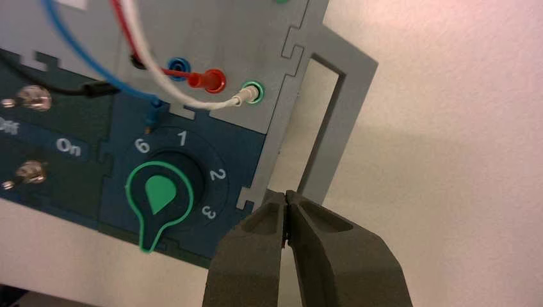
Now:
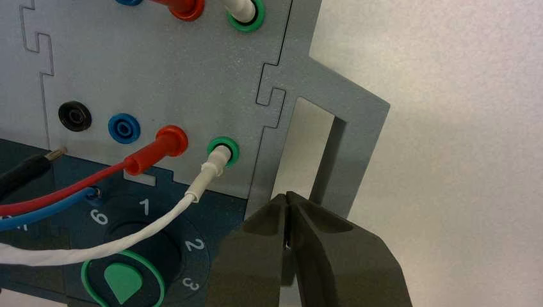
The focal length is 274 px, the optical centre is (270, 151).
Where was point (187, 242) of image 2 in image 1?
[211, 172]
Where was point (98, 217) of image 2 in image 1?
[141, 145]
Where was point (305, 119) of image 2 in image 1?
[310, 100]
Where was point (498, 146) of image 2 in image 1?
[466, 132]
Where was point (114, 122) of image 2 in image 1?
[172, 63]
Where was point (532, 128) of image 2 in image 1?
[492, 118]
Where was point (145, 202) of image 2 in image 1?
[183, 133]
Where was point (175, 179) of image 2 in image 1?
[210, 115]
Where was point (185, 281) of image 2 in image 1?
[204, 209]
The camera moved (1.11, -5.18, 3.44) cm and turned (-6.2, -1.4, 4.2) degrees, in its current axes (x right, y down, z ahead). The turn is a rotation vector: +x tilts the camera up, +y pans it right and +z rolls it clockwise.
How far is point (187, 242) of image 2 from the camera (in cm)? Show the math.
In image 1: (211, 172)
Lens distortion: small
Corrected for the turn = (211, 172) rotated by (6.2, 1.4, -4.2) degrees = (219, 146)
Shift in y = 146 - 242 = -96 px
Pixels from centre = 146 - 151 = -5 px
Depth = (focal length * move down - pixels from centre * move ahead) / shift = (274 * (-5.18) - (-5) * 3.44) / (-96) = (-1419.32 - (-17.2)) / (-96) = -1402.12 / (-96) = 14.6 cm
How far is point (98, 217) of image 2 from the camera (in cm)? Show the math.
In image 1: (141, 145)
Lens distortion: small
Corrected for the turn = (141, 145) rotated by (6.2, 1.4, -4.2) degrees = (147, 125)
Shift in y = 125 - 217 = -92 px
Pixels from centre = 125 - 151 = -26 px
Depth = (focal length * move down - pixels from centre * move ahead) / shift = (274 * (-5.18) - (-26) * 3.44) / (-92) = (-1419.32 - (-89.44)) / (-92) = -1329.88 / (-92) = 14.5 cm
